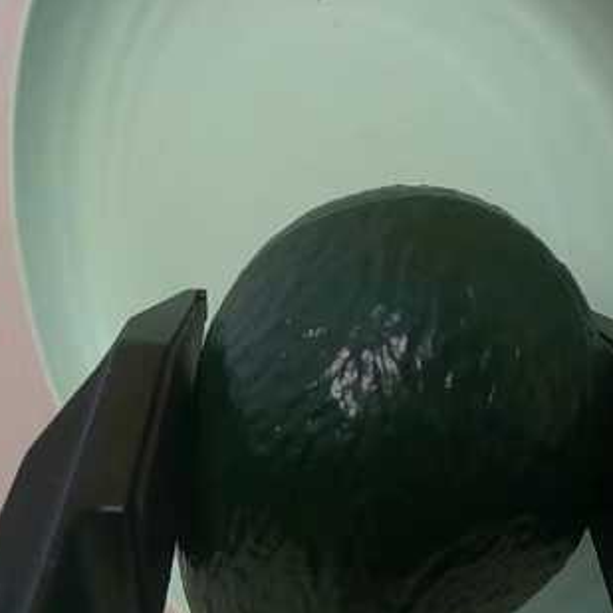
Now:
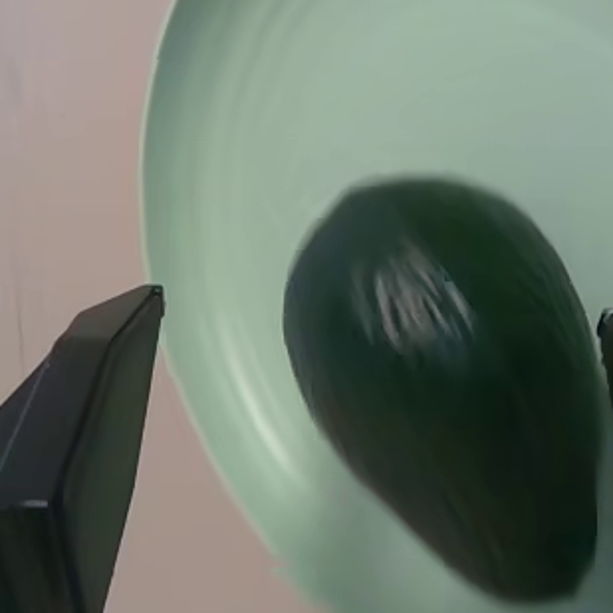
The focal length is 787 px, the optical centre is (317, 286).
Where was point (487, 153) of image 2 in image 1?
[352, 166]
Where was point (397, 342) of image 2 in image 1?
moved
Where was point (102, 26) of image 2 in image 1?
out of view
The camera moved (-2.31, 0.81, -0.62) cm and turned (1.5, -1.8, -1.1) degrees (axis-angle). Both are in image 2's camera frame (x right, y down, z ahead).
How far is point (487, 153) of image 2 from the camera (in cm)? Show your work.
Match in image 1: (352, 166)
Lens distortion: small
Corrected for the turn = (352, 166) rotated by (-1.5, 1.8, 1.1) degrees = (379, 188)
Disparity in x = 379 − 487 = -108 px
Pixels from centre = 379 − 317 = 62 px
Depth = (focal length × move right − pixels from centre × move ahead) ÷ disparity = (787 × (-2.31) − 62 × (-0.62)) ÷ (-108) = (-1817.97 − (-38.44)) ÷ (-108) = -1779.53 ÷ (-108) = 16.5 cm
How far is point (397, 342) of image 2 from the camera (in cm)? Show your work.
Match in image 1: it moved, so can't triangulate
Estimated depth ≈ 13.1 cm
